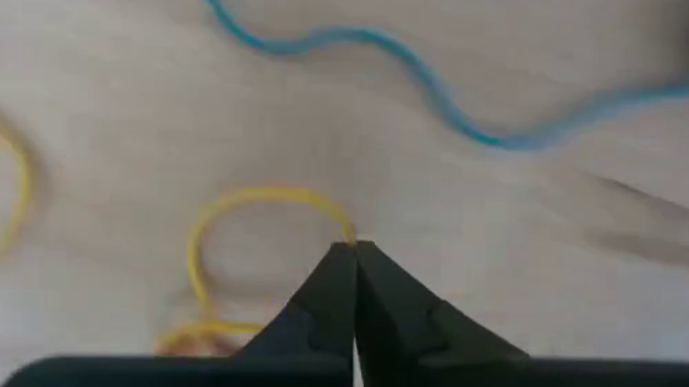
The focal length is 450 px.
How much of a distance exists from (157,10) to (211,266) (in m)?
0.064

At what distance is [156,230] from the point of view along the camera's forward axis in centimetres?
11.1

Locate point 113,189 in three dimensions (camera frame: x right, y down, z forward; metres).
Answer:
(-0.057, -0.001, 0.106)

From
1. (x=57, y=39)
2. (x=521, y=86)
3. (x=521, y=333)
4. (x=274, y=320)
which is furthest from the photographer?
(x=521, y=333)

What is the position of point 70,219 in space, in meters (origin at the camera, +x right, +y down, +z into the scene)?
(-0.069, 0.007, 0.107)

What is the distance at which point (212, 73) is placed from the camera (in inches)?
3.99

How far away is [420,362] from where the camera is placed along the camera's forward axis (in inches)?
2.32

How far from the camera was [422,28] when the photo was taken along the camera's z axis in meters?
0.106

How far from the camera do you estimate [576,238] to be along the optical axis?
0.131 m

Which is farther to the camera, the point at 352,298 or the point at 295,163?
the point at 295,163

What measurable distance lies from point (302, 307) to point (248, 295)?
5.8 centimetres

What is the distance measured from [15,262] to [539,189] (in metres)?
0.139

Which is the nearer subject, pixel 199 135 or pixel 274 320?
pixel 274 320

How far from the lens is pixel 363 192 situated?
117 millimetres

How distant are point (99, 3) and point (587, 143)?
12.4 centimetres

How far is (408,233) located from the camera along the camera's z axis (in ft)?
0.402

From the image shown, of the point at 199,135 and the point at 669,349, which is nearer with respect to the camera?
the point at 199,135

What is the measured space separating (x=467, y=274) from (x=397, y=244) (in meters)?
0.023

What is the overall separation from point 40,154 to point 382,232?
87 mm

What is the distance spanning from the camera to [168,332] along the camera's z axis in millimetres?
121

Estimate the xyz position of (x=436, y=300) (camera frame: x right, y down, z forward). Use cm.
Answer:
(1.4, 1.7, 7.3)

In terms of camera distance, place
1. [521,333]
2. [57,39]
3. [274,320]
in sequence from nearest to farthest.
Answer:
1. [274,320]
2. [57,39]
3. [521,333]

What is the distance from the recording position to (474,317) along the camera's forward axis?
5.30 inches
